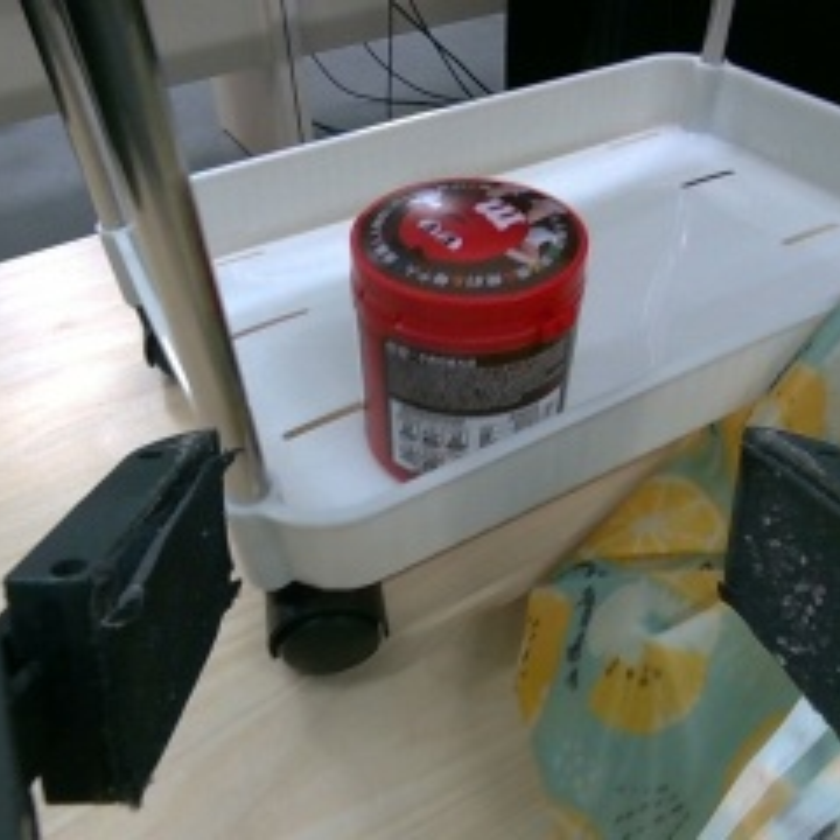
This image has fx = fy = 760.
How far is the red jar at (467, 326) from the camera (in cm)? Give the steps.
Physical size ≈ 5.6 cm
Endpoints: (363, 336), (576, 317)
Size in pixels = √((576 - 363)² + (336 - 317)²) = 214 px
Depth = focal length · physical size / size in pixels = 760 · 5.6 / 214 = 19.9 cm
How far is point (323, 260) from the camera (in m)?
0.34
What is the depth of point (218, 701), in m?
0.23
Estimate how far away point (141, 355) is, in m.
0.35
